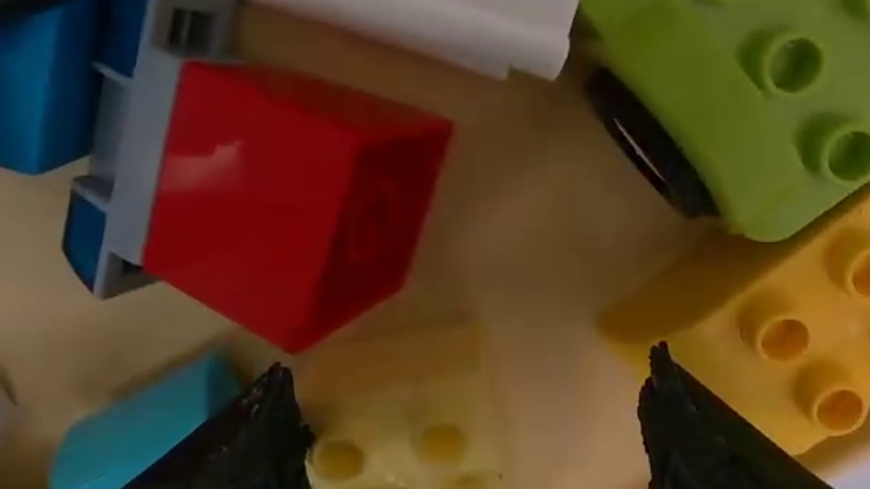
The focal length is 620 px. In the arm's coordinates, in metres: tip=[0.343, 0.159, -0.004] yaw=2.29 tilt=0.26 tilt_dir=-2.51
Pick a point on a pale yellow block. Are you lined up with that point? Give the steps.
Pale yellow block: at (399, 464)
Going straight down, the gripper lands at: (462, 389)
Gap right in the image ≈ -0.010 m
Gap up in the image ≈ -0.013 m
Image right, in the arm's axes = (cos(yaw), sin(yaw)) = (cos(2.29), sin(2.29)) = (-0.659, 0.752)
Image up, in the arm's axes = (-sin(yaw), cos(yaw)) = (-0.752, -0.659)
Move = gap right · image right + gap up · image up = -0.010 · (-0.659, 0.752) + (-0.013) · (-0.752, -0.659) = (0.016, 0.001) m
Goal = tip + move = (0.343, 0.159) + (0.016, 0.001) = (0.359, 0.160) m
Length of the move = √(0.016² + 0.001²) = 0.016 m
Lined up (within 0.02 m)? 0.016 < 0.02, so yes
